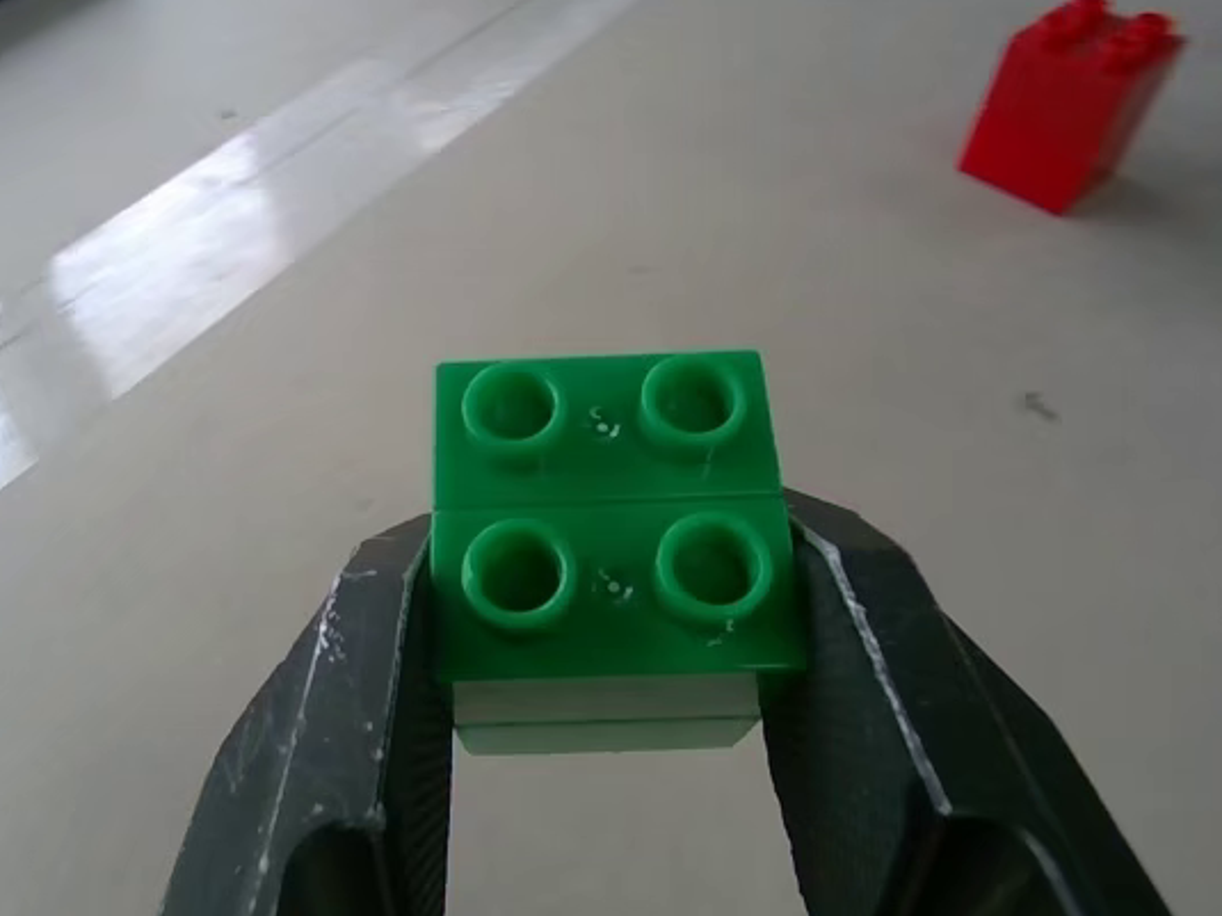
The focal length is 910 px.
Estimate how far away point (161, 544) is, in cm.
18.4
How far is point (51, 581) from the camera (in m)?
0.18
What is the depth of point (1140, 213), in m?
0.22
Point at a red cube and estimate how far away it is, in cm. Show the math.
Position in the image: (1079, 76)
Opposite edges: (1000, 61), (1135, 129)
Size in the image = √((1135 - 1000)² + (129 - 61)²) = 151 px
Physical size ≈ 3.8 cm
Depth = focal length · physical size / size in the image = 910 · 3.8 / 151 = 22.9 cm
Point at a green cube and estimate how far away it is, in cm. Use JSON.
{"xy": [613, 549], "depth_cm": 8.1}
